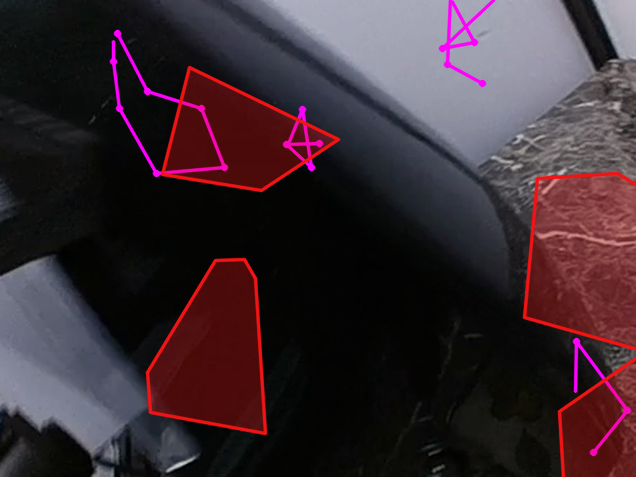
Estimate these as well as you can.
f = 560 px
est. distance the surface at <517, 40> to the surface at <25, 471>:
0.68m
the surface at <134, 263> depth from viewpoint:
0.09m
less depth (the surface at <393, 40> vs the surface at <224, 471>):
The surface at <224, 471>
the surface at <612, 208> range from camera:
0.39m
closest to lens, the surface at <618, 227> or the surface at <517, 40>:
The surface at <618, 227>
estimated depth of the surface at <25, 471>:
0.33m
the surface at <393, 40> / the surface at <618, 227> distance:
0.34m
